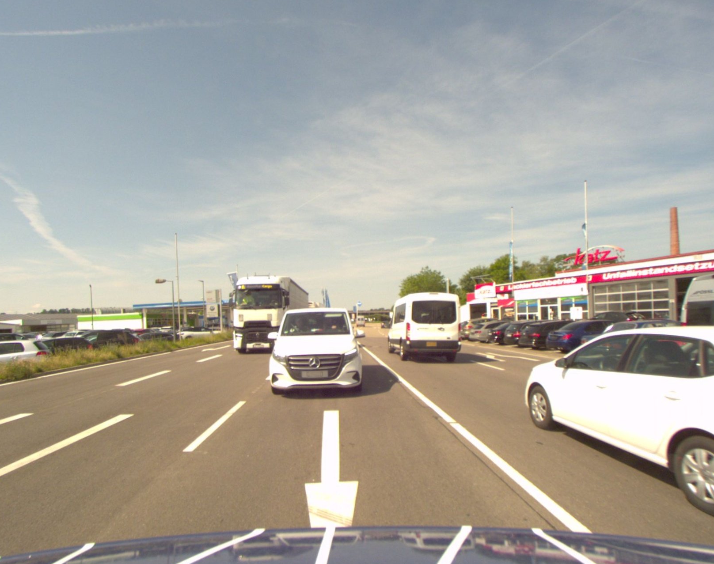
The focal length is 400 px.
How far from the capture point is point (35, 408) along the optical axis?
7628 mm

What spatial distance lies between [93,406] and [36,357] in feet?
28.8

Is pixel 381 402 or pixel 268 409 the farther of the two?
pixel 381 402

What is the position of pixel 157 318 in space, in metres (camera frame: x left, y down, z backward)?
(37.17, 6.76, -71.69)

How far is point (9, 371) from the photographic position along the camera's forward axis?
10.8 meters

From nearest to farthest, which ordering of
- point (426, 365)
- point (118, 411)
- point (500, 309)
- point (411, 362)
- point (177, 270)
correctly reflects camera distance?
point (118, 411) → point (411, 362) → point (426, 365) → point (177, 270) → point (500, 309)

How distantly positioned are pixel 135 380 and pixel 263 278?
9187mm

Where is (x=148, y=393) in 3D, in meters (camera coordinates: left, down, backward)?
(5.11, 2.71, -9.25)

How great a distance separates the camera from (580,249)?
41.3 m

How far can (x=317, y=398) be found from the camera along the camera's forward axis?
831 centimetres

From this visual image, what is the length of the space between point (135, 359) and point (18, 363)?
20.1 feet

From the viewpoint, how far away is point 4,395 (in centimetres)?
902

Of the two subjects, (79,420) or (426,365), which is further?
(426,365)

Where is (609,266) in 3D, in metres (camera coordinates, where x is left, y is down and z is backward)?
(-22.80, -1.18, -38.63)

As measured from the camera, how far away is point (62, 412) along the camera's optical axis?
729 cm

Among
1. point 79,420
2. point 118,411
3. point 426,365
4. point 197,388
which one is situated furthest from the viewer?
point 426,365

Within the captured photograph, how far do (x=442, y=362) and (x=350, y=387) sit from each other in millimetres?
6452

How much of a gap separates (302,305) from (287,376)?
824 inches

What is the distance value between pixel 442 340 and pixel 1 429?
1108cm

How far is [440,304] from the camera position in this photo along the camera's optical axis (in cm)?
1320

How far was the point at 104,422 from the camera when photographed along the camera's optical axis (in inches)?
254

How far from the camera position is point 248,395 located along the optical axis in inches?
345

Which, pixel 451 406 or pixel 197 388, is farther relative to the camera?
pixel 197 388
